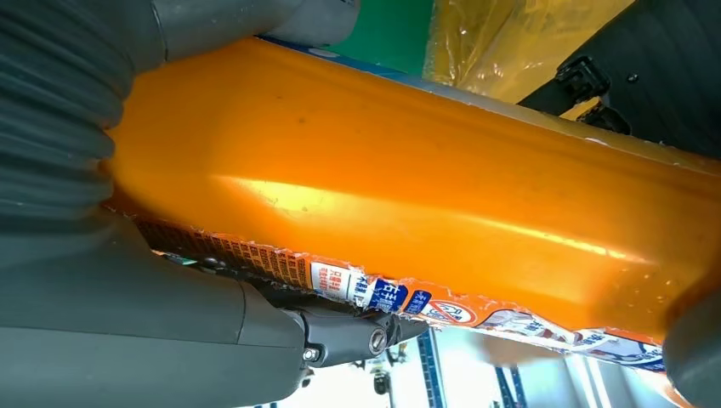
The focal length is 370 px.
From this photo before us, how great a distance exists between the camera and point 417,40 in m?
0.266
